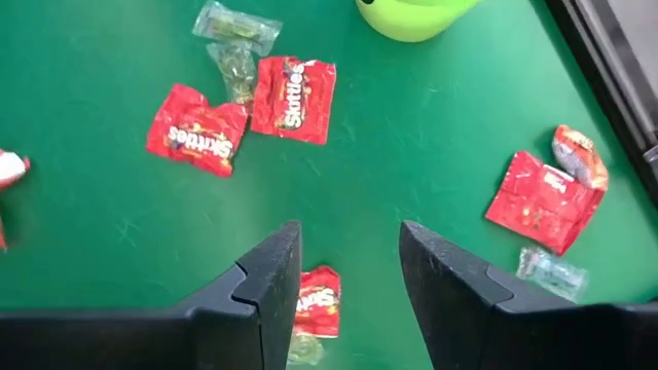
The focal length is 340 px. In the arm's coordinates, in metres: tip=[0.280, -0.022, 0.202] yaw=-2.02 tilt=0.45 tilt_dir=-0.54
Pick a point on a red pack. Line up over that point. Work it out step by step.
Red pack: pixel (293, 96)
Going straight down, the gripper lands at: (326, 222)
Error right in the picture ≈ -0.034 m
Error up in the picture ≈ 0.118 m
Picture right, in the arm's axes = (cos(yaw), sin(yaw)) = (cos(-2.02), sin(-2.02)) = (-0.434, -0.901)
Picture up, in the arm's axes = (-sin(yaw), cos(yaw)) = (0.901, -0.434)
Move = error right · picture right + error up · picture up = -0.034 · (-0.434, -0.901) + 0.118 · (0.901, -0.434) = (0.121, -0.021) m
Target = tip + move = (0.280, -0.022) + (0.121, -0.021) = (0.401, -0.043) m
Length of the move = √(0.121² + (-0.021)²) = 0.123 m
Lined up before the move (within 0.02 m)? 0.123 ≥ 0.02, so no
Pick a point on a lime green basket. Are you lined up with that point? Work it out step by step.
Lime green basket: pixel (409, 21)
Going straight down, the gripper lands at: (326, 222)
Error right in the picture ≈ 0.069 m
Error up in the picture ≈ 0.177 m
Picture right, in the arm's axes = (cos(yaw), sin(yaw)) = (cos(-2.02), sin(-2.02)) = (-0.434, -0.901)
Picture up, in the arm's axes = (-sin(yaw), cos(yaw)) = (0.901, -0.434)
Move = error right · picture right + error up · picture up = 0.069 · (-0.434, -0.901) + 0.177 · (0.901, -0.434) = (0.130, -0.139) m
Target = tip + move = (0.280, -0.022) + (0.130, -0.139) = (0.410, -0.161) m
Length of the move = √(0.130² + (-0.139)²) = 0.190 m
Lined up (within 0.02 m)? 0.190 ≥ 0.02, so no
